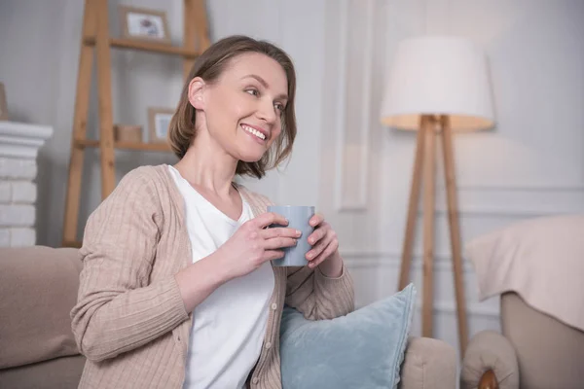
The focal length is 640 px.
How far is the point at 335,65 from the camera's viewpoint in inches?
118

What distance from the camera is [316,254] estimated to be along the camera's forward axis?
117 cm

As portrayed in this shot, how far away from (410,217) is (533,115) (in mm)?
714

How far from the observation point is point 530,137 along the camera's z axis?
285 cm

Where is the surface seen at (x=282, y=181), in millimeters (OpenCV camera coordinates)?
(-44, -62, 3029)

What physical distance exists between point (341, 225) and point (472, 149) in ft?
2.34

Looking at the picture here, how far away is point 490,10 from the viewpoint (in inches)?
117

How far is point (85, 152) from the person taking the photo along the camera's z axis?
3258 mm

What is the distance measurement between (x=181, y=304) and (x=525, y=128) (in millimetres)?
2210

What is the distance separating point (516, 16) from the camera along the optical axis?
2916mm

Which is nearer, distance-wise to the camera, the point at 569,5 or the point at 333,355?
the point at 333,355

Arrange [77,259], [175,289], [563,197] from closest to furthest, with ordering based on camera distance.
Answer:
[175,289]
[77,259]
[563,197]

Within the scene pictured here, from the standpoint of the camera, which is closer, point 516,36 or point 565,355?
point 565,355

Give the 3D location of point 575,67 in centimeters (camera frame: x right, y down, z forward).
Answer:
(123, -55, 277)

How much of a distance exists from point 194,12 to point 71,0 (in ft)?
2.00

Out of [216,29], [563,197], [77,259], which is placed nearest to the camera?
[77,259]

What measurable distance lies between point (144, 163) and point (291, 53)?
1.05m

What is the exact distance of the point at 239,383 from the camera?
1335mm

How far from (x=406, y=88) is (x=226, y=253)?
1.73 metres

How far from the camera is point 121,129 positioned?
295 centimetres

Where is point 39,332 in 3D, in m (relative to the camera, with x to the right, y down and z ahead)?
(-0.59, 0.32, 1.48)

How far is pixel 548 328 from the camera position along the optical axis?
6.15ft

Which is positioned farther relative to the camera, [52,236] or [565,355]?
[52,236]
